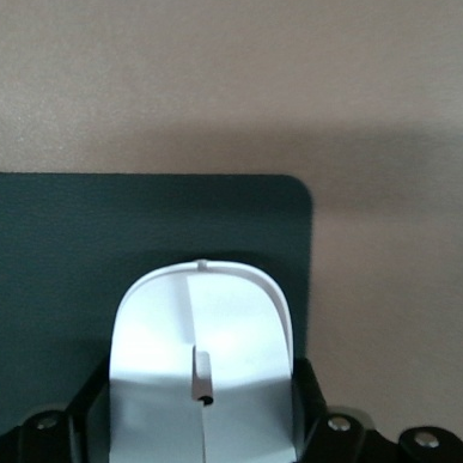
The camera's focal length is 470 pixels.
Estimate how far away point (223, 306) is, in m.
0.136
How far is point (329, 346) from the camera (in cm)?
17.3
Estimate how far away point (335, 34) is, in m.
0.155
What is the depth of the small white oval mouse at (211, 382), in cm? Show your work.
Real size ~ 5.2 cm
Opposite edges: (110, 382), (290, 382)
Size in the image = 290 - 110 = 180 px
Distance from the camera = focal length * real size / size in the image = 470 * 5.2 / 180 = 13.6 cm
